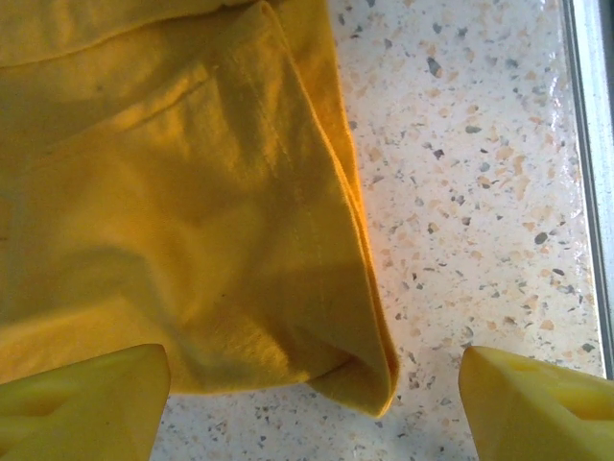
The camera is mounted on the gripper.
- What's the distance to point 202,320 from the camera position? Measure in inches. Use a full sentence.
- The camera sees point 202,320 at a depth of 5.2 inches.
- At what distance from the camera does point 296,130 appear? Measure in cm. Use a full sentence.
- The distance from the camera to point 296,130 is 10.9 centimetres.
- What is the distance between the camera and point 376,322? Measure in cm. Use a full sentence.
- The estimated depth of point 376,322 from the camera is 11.2 centimetres.
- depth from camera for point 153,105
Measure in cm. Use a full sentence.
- Relative to the camera, point 153,105 sits at a depth of 12.1 centimetres.
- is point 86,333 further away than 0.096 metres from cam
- Yes.
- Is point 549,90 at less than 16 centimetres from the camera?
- Yes.
